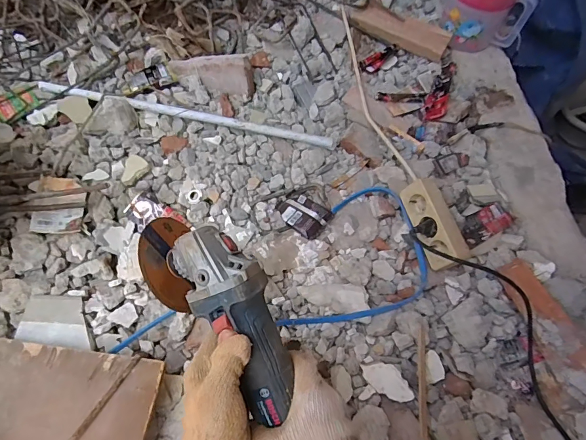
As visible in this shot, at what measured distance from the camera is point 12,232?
685 mm

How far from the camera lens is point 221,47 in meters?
0.95

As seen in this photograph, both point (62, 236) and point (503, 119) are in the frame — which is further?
point (503, 119)

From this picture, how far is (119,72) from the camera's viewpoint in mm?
896

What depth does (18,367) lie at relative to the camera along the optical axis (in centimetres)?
53.0

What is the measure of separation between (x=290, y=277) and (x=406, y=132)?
0.42 m

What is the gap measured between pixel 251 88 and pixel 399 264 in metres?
0.51

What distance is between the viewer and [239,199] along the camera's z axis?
2.456 ft

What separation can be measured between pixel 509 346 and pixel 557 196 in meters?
0.34

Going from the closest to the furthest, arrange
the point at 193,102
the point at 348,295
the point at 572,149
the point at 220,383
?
1. the point at 220,383
2. the point at 348,295
3. the point at 193,102
4. the point at 572,149

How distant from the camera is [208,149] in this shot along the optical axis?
2.617 ft

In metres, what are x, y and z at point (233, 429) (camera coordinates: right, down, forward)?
(-0.051, 0.179, 0.330)

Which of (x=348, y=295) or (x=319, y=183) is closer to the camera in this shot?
(x=348, y=295)

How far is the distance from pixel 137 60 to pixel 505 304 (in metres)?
0.91

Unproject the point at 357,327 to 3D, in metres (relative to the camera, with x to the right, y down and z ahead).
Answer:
(0.104, 0.174, 0.633)

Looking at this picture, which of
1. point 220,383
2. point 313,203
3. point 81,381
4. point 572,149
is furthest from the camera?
point 572,149

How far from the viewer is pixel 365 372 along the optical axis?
0.59 metres

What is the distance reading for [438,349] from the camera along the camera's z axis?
0.61 metres

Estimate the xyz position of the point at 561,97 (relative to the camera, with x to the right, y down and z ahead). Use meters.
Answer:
(0.830, -0.378, 1.242)

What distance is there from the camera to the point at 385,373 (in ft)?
1.91

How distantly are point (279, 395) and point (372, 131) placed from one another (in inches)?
24.58

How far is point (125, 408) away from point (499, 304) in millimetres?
595

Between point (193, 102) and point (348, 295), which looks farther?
point (193, 102)
